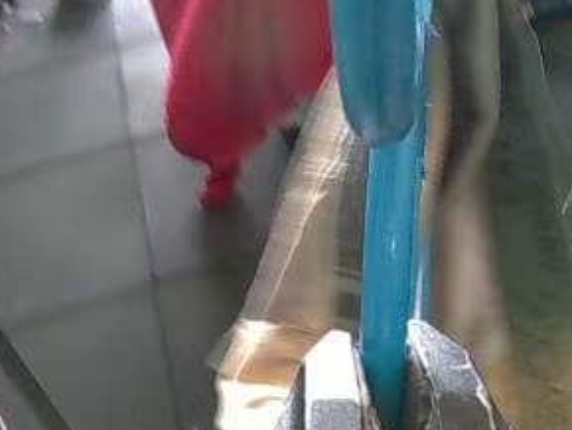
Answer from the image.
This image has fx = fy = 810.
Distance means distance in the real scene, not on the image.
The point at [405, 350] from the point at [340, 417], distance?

1.7 cm

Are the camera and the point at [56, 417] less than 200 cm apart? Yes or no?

yes

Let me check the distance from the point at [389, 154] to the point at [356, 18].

1.8 cm

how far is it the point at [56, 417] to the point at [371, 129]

67.6 cm

